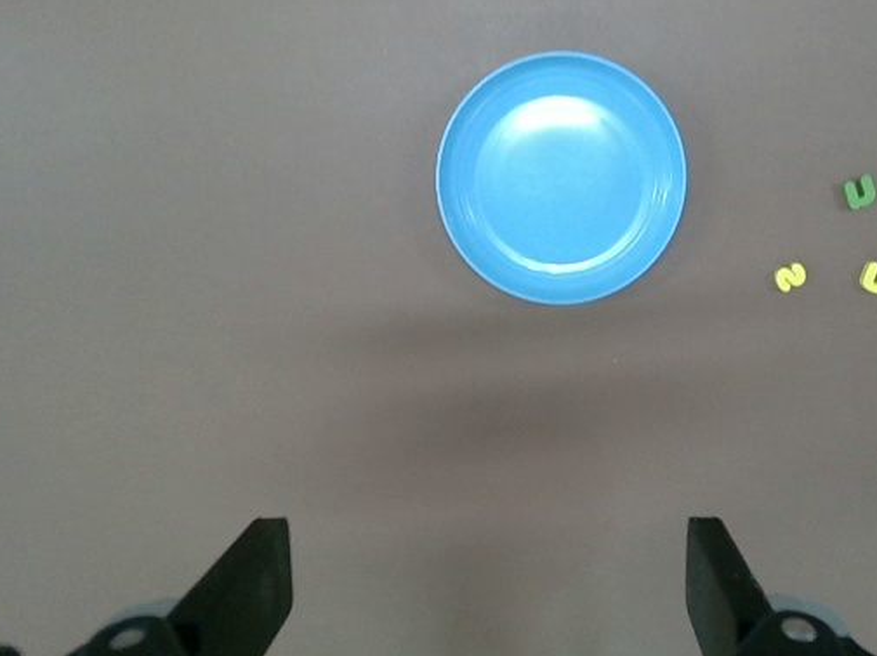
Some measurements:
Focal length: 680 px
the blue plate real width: 7.8 in.
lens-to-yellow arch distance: 22.4 in.
